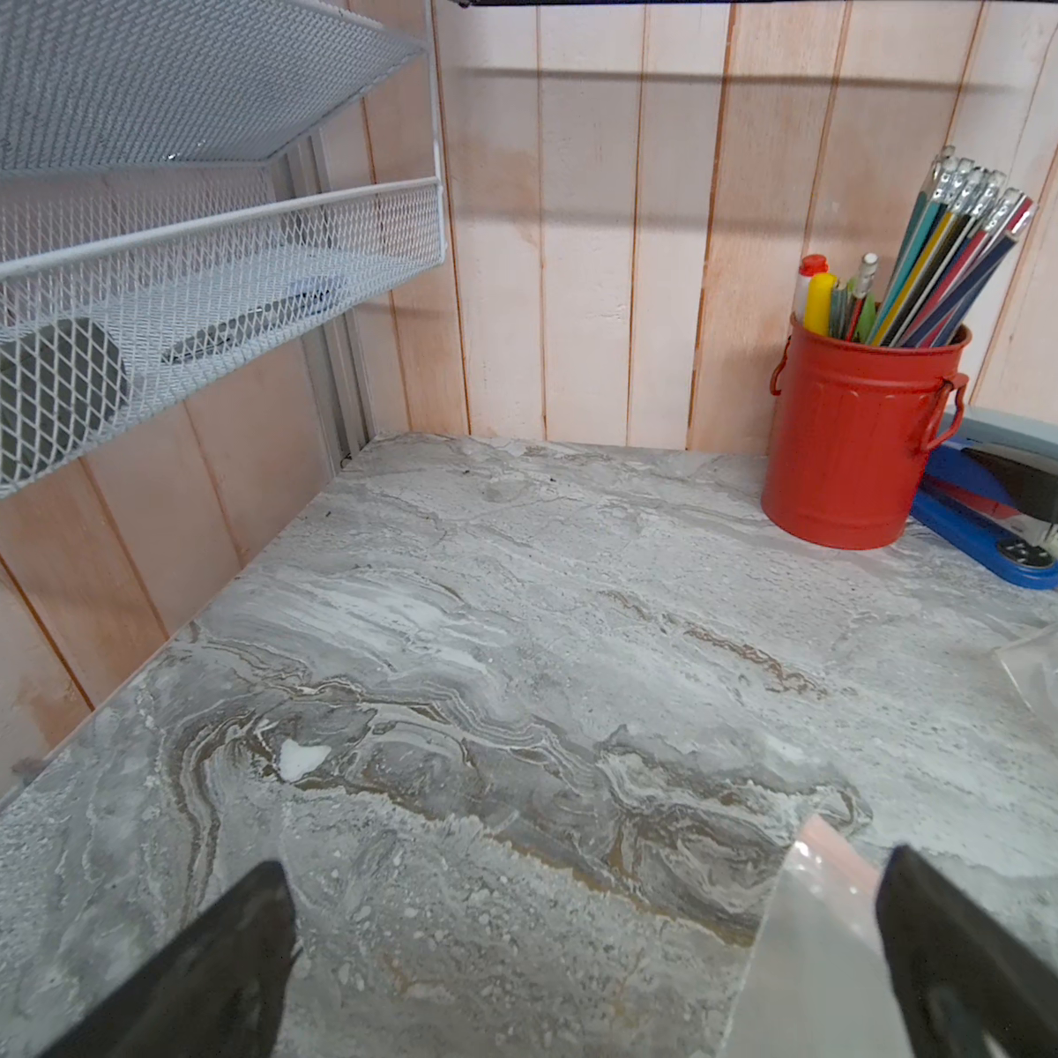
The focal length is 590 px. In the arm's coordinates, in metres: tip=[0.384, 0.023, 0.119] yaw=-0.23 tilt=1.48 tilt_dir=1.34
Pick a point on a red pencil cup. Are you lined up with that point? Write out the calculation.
Red pencil cup: pixel (852, 441)
Spot straight below the gripper: below the image
Offset right in the image: about 0.142 m
Offset up in the image: about 0.238 m
Image right, in the arm's axes = (cos(yaw), sin(yaw)) = (cos(-0.23), sin(-0.23)) = (0.974, -0.228)
Image up, in the arm's axes = (-sin(yaw), cos(yaw)) = (0.228, 0.974)
Move = offset right * image right + offset up * image up = 0.142 * (0.974, -0.228) + 0.238 * (0.228, 0.974) = (0.193, 0.199) m
Target = tip + move = (0.384, 0.023) + (0.193, 0.199) = (0.577, 0.222) m
Length of the move = sqrt(0.193^2 + 0.199^2) = 0.277 m
Lined up (within 0.02 m)? 0.277 >= 0.02, so no
